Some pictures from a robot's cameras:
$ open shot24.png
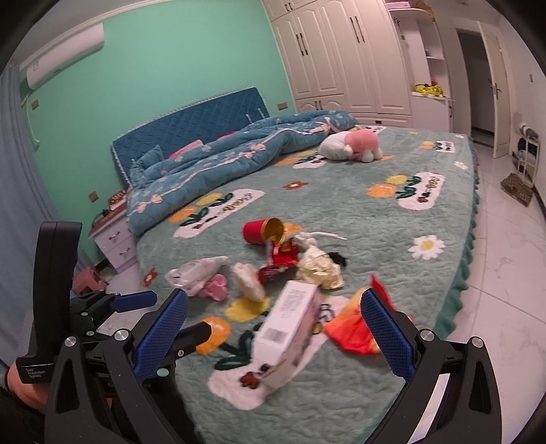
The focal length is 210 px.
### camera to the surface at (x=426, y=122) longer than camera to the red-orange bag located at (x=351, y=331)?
yep

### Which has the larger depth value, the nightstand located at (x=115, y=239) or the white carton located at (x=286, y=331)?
the nightstand

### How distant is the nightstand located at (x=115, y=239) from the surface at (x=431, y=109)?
3.09 meters

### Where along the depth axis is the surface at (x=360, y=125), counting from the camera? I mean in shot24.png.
1.36 meters

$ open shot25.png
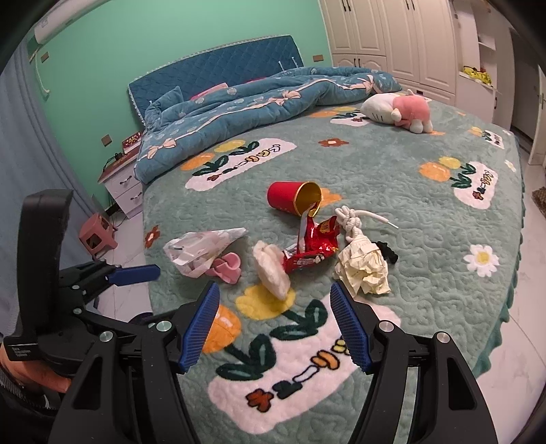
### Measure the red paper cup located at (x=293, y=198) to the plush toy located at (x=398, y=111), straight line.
0.55 meters

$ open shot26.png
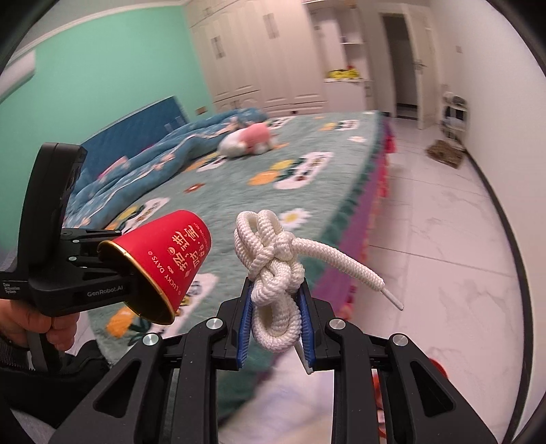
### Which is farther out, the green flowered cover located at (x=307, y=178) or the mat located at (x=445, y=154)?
the mat

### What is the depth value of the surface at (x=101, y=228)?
0.74 meters

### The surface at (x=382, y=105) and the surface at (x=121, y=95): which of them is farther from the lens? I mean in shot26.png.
the surface at (x=382, y=105)

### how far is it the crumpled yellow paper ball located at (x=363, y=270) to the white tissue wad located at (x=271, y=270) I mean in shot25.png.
0.11 meters

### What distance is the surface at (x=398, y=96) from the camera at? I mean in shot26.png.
3.20 meters

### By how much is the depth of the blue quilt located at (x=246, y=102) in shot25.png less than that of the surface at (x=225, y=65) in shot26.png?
1.15 meters

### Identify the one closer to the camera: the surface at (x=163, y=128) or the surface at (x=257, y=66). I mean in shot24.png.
the surface at (x=163, y=128)

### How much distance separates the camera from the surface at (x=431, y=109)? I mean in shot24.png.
1.33 meters

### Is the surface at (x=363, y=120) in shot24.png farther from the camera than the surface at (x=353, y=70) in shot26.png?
yep

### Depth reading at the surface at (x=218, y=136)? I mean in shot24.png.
2.02 meters

